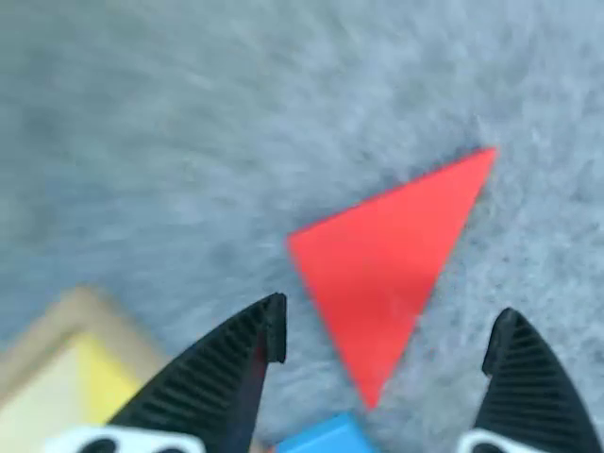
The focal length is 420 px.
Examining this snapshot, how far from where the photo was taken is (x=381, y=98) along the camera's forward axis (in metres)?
0.130

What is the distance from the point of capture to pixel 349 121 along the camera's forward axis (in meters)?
0.133

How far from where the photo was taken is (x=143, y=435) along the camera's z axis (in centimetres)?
7.3

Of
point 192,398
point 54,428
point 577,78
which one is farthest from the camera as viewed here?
point 54,428

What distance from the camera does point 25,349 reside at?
0.535ft

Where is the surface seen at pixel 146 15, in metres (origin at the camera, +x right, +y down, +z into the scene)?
(-0.052, -0.067, 0.135)

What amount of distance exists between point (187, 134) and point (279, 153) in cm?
3.2

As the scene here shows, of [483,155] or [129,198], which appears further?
[129,198]

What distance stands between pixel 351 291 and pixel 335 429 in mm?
56

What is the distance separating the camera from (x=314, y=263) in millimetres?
139

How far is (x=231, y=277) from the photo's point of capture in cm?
15.4

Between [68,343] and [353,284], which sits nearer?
[353,284]

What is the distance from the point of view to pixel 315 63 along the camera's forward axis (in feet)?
0.428

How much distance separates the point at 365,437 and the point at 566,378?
93 millimetres

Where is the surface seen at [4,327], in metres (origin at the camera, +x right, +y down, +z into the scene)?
(-0.126, 0.041, 0.174)

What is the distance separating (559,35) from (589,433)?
0.102 meters

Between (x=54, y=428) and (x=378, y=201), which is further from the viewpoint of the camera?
(x=54, y=428)

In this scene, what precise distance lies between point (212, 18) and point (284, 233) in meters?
0.071

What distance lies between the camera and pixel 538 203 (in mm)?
132

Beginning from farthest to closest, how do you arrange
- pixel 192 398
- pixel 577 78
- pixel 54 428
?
pixel 54 428
pixel 577 78
pixel 192 398

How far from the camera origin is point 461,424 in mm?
156

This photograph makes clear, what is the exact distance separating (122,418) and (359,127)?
0.326 ft

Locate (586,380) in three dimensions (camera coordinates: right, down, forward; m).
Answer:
(0.093, 0.053, 0.145)
